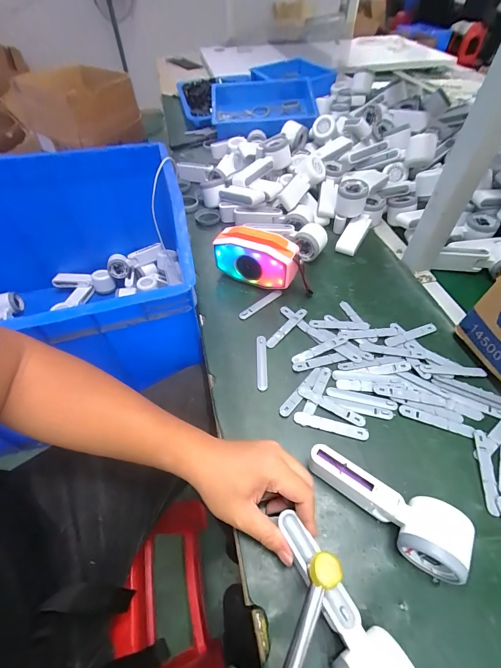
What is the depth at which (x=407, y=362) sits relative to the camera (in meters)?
0.453

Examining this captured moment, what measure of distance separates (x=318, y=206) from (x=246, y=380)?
42.2cm

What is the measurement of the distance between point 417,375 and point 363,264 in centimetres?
25.1

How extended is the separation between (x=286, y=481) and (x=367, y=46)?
1.694 metres

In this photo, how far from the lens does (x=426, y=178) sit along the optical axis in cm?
63.2

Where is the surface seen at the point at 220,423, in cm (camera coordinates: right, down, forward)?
(-4.1, 12.1, 41.0)

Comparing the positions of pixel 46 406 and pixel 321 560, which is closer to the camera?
pixel 321 560

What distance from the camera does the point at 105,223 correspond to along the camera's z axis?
788 mm

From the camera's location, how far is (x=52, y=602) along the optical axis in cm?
29.3

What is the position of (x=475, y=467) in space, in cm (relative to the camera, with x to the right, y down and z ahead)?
(27.3, 16.1, 37.0)

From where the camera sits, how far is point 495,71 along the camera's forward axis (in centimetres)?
37.4

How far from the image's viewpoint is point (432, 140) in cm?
65.4

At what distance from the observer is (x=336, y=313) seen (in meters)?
0.524

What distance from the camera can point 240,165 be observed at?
2.547 ft

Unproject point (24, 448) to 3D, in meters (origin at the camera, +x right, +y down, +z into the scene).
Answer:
(-0.470, 0.237, 0.635)

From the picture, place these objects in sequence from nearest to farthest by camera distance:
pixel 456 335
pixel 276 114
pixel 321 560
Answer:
pixel 321 560
pixel 456 335
pixel 276 114

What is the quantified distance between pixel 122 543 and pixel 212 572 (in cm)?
64.5

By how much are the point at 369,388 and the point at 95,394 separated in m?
0.350

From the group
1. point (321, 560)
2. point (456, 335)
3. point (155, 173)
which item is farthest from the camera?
point (155, 173)

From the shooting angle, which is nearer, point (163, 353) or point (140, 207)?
point (163, 353)

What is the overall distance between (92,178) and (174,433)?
633 millimetres

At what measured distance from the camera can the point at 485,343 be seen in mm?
426

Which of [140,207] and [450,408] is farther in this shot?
[140,207]
